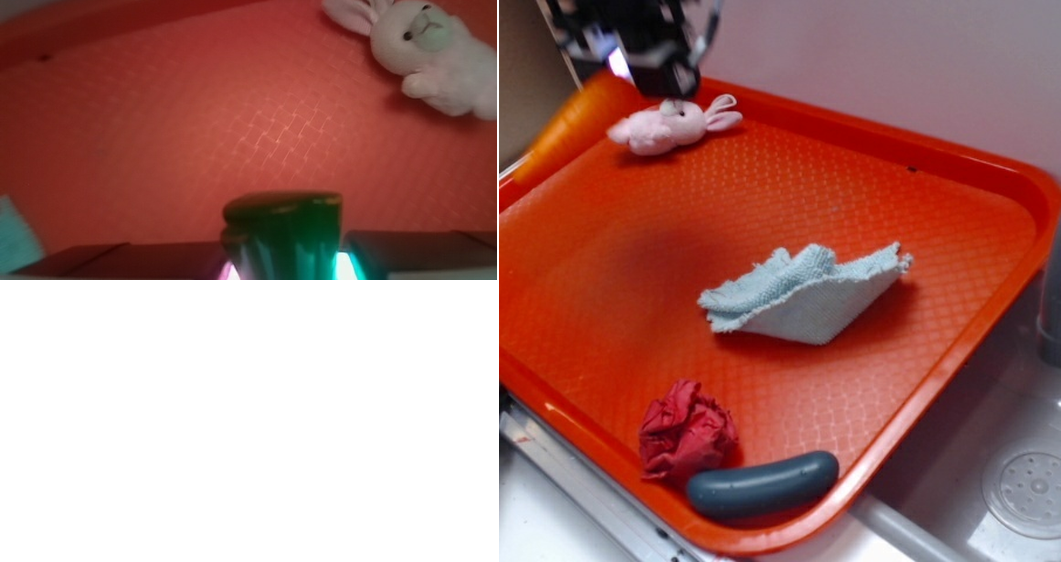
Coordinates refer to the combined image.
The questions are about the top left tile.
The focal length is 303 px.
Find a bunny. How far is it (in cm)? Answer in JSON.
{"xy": [448, 62], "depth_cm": 14.3}
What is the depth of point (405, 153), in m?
0.170
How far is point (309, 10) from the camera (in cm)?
17.4
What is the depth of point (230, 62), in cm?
17.0
